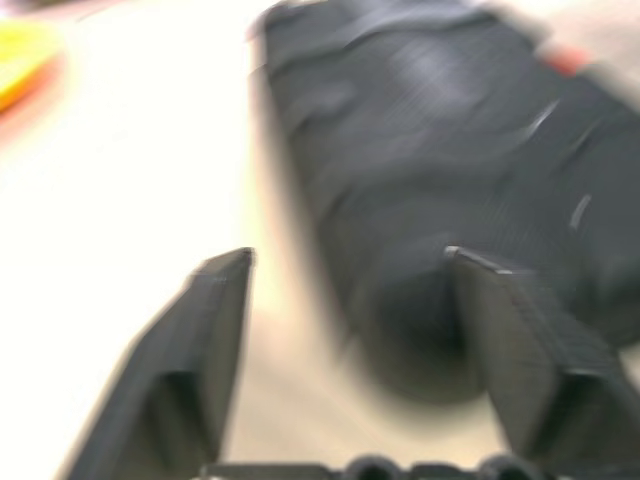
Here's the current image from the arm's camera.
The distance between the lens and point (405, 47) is 7 inches.
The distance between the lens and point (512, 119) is 6 inches.
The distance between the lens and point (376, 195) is 5 inches.
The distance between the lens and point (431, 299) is 4 inches.
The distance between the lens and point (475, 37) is 7 inches.
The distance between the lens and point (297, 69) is 7 inches.
